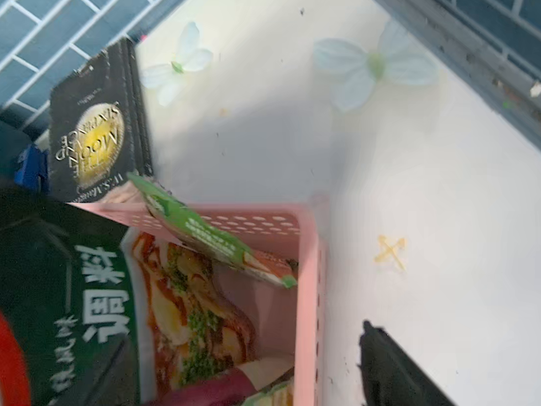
1. If a robot asked for the item further left, in the camera's view, chose wrongly, which did it take, the book at (98, 134) or the green-and-orange packet at (216, 243)?
the green-and-orange packet
2. In a re-render with exponential distance fog, which would show stronger contrast, the book at (98, 134) or the green-and-orange packet at (216, 243)?
the green-and-orange packet
3. If the wrist camera were rolled a full turn about its viewing axis before the shot, which side of the green-and-orange packet at (216, 243) would the book at (98, 134) appear on, right or left?
left
4. Would a stick that only spans the distance from the camera to the book at (98, 134) be long enough to touch the green-and-orange packet at (216, 243) from the camera?
yes
